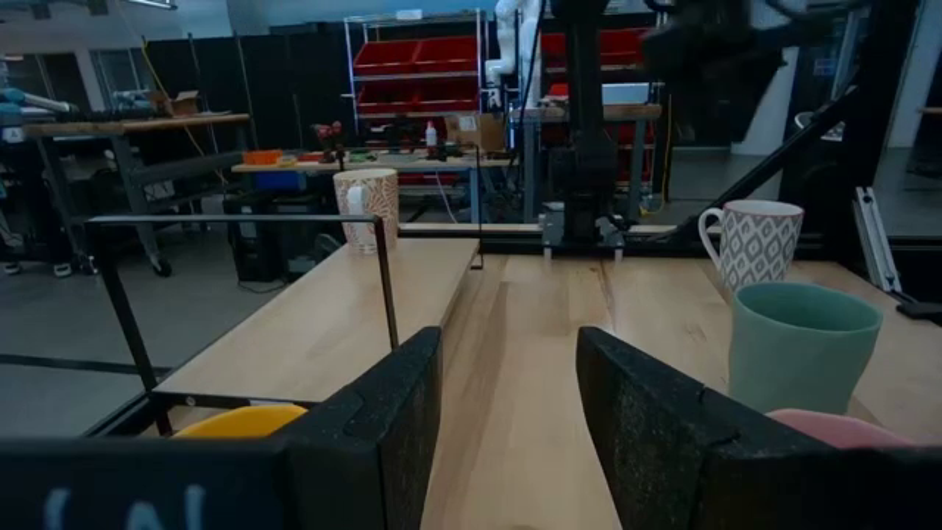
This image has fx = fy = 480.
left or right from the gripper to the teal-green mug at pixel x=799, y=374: right
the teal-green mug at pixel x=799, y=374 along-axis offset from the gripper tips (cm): 17.8
